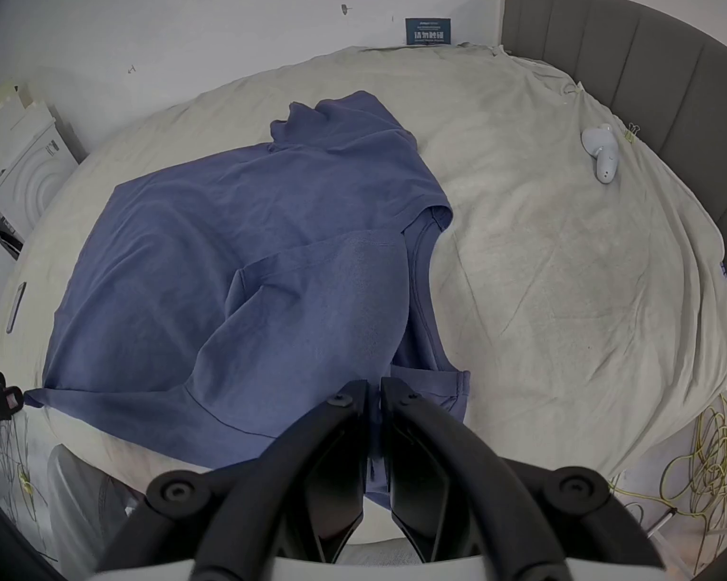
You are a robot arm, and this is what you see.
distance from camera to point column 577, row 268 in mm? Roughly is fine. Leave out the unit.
214
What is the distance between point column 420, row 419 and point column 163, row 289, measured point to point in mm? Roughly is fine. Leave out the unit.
304
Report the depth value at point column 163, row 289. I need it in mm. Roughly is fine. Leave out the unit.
254
